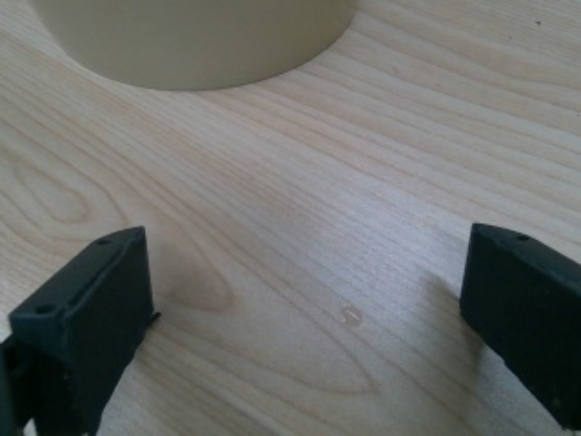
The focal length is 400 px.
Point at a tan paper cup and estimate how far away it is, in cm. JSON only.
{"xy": [162, 44], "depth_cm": 12.2}
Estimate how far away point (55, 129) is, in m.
0.13
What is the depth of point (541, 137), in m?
0.13
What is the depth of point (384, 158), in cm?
12.5
